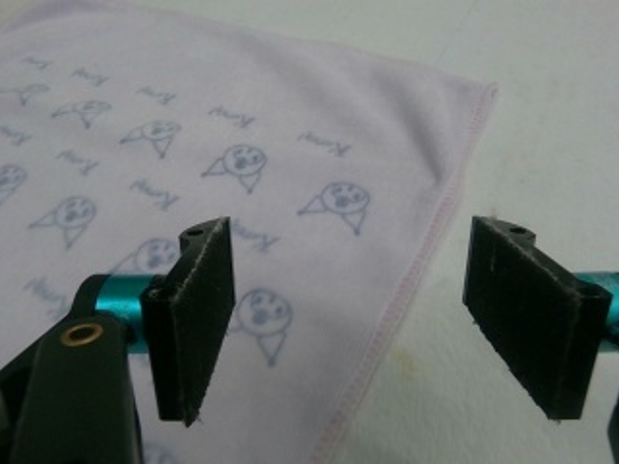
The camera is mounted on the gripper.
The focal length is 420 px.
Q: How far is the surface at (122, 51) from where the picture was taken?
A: Maybe 280 mm.
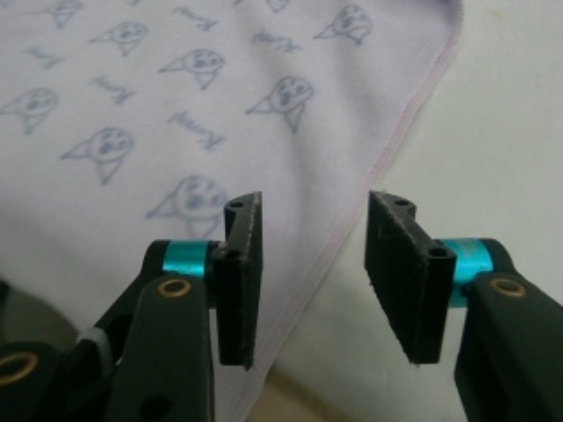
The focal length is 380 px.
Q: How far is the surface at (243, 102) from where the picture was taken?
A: Maybe 168 mm.
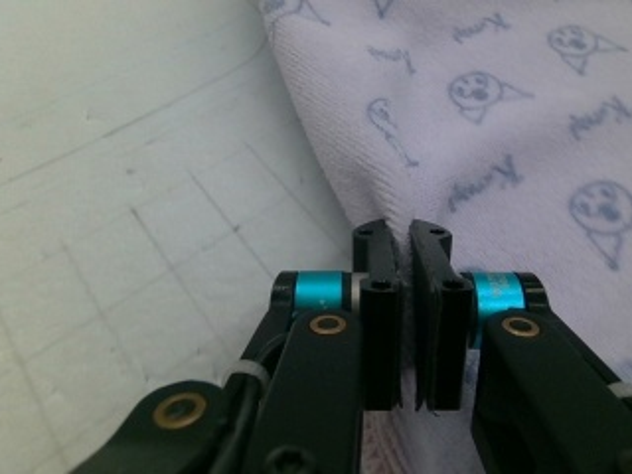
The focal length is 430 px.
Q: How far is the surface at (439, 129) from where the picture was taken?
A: Maybe 126 mm.
